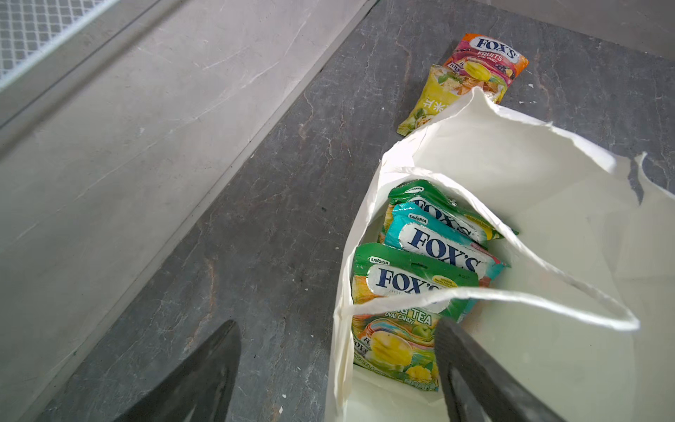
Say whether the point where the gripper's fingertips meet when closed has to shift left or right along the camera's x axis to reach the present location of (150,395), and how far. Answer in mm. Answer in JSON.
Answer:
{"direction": "left", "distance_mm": 46}

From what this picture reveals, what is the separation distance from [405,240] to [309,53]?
0.42 meters

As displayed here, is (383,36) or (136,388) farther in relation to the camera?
(383,36)

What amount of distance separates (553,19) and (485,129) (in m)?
0.67

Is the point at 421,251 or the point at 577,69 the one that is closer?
the point at 421,251

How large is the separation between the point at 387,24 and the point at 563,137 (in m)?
0.53

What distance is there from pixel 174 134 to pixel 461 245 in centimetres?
40.1

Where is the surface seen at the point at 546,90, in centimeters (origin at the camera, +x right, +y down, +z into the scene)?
(40.2, -19.5, 45.2)

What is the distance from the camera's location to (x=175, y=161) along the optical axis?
0.36 m

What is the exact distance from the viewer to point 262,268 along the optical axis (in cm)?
36.6

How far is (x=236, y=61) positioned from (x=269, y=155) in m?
0.15

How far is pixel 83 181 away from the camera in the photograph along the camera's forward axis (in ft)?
0.89

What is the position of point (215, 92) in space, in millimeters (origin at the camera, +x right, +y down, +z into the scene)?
(-186, -152, 361)

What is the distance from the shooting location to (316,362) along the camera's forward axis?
317 mm

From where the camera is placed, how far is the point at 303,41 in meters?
0.47

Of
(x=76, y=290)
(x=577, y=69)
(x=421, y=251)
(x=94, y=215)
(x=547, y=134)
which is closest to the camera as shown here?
(x=547, y=134)

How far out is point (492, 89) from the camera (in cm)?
42.2

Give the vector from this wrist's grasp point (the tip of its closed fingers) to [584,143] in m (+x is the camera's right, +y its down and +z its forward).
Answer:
(0.149, -0.082, 0.048)

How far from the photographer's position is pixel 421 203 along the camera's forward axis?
27.7 centimetres

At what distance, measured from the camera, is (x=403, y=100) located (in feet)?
1.53

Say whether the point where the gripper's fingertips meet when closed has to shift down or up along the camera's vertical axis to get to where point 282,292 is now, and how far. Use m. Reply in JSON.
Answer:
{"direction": "down", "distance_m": 0.078}

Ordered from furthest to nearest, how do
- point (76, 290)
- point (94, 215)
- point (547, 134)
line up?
point (76, 290) > point (94, 215) > point (547, 134)

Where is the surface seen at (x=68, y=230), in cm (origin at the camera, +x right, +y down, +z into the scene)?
(-31.9, 3.4, 28.0)

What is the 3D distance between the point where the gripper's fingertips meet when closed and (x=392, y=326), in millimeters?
221

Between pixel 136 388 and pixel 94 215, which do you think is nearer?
pixel 94 215

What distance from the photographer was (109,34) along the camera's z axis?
23.6cm

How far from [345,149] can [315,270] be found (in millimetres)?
206
